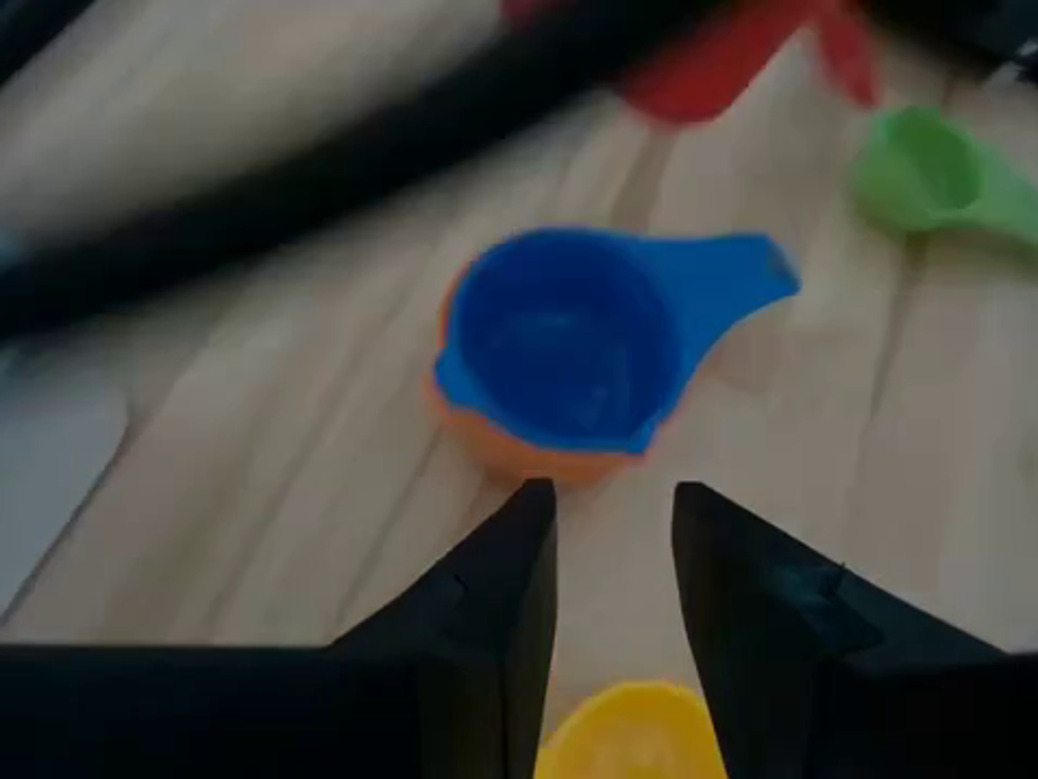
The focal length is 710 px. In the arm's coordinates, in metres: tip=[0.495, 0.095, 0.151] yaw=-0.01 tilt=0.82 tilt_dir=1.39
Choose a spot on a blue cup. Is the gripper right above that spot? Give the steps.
Blue cup: at (558, 349)
Spot straight below the gripper: (515, 645)
Gap right in the picture ≈ 0.009 m
Gap up in the picture ≈ 0.102 m
Picture right, in the arm's axes = (cos(yaw), sin(yaw)) = (cos(-0.01), sin(-0.01)) = (1.000, -0.010)
Picture up, in the arm's axes = (-sin(yaw), cos(yaw)) = (0.010, 1.000)
Move = gap right × picture right + gap up × picture up = 0.009 × (1.000, -0.010) + 0.102 × (0.010, 1.000) = (0.010, 0.102) m
Goal = tip + move = (0.495, 0.095) + (0.010, 0.102) = (0.505, 0.197) m
Length of the move = √(0.010² + 0.102²) = 0.102 m
Lined up (within 0.02 m)? 0.102 ≥ 0.02, so no
